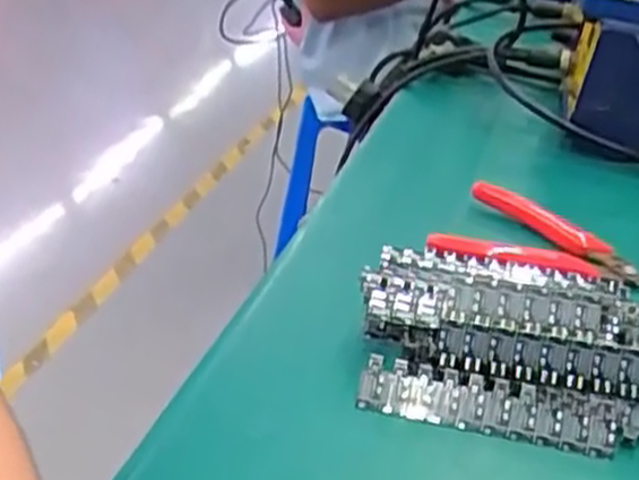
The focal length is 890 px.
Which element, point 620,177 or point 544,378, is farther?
point 620,177

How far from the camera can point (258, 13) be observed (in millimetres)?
1600

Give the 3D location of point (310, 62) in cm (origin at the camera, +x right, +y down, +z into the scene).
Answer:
(-1.5, -29.0, 146.2)

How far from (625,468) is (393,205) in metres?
0.432

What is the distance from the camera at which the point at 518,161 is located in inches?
24.81

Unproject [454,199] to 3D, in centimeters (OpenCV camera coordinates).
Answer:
(11.0, -3.3, 73.0)

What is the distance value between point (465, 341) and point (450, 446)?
0.046 metres

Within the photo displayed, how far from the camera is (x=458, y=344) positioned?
39.3cm

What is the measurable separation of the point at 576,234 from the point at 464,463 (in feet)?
0.627

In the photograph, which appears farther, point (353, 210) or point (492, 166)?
point (353, 210)

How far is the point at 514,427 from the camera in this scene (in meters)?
0.383

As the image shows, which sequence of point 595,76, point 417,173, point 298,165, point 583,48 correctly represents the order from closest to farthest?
point 595,76
point 583,48
point 417,173
point 298,165

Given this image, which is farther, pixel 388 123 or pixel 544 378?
pixel 388 123

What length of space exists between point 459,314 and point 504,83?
0.345 metres

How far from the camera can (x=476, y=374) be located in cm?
39.0

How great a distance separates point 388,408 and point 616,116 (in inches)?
13.19

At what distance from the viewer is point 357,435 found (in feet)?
1.293

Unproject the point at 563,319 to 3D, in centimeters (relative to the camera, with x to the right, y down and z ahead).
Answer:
(10.6, 3.5, 38.8)

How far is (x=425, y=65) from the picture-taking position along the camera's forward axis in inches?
28.90

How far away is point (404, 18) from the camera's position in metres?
1.437

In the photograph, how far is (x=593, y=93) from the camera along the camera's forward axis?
0.613 metres

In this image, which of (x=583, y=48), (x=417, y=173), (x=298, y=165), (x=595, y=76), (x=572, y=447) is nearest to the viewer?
(x=572, y=447)

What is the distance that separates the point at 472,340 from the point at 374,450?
64 millimetres
